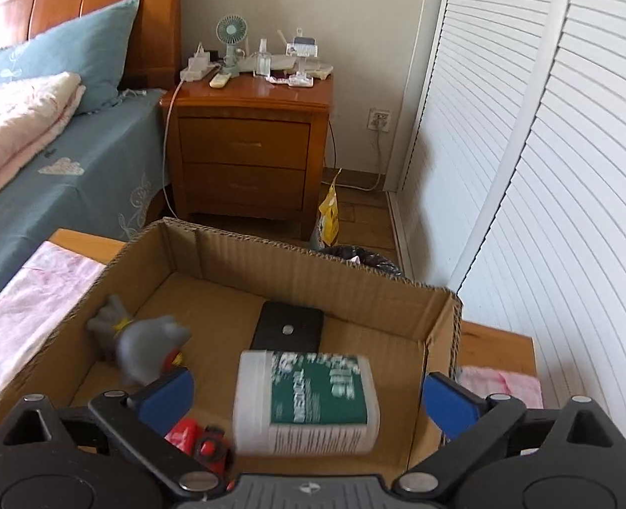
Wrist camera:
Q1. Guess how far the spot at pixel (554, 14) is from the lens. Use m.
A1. Approximately 0.381 m.

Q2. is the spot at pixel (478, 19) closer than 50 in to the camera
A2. Yes

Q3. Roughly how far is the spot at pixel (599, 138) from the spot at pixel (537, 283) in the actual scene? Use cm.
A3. I get 22.2 cm.

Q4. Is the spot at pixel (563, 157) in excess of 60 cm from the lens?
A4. No

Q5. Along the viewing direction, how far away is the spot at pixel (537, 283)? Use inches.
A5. 18.1 in from the camera.

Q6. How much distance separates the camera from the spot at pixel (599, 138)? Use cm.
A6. It's about 33.2 cm away.

